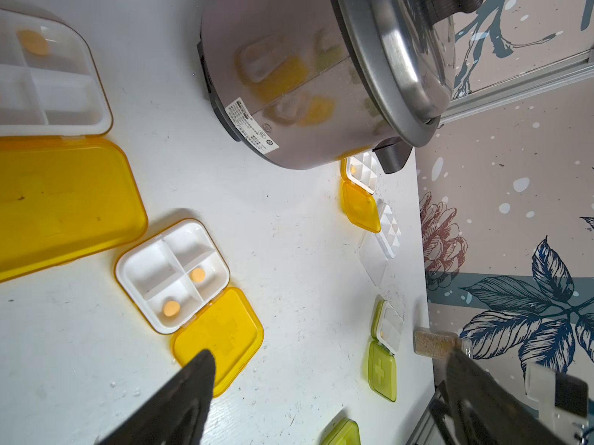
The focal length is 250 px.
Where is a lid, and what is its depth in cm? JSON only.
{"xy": [59, 206], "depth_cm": 16.0}
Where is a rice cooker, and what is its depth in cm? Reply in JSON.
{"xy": [328, 76], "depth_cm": 16.2}
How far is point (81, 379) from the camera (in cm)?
16.2
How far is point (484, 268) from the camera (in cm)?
63.9
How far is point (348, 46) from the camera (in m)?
0.14
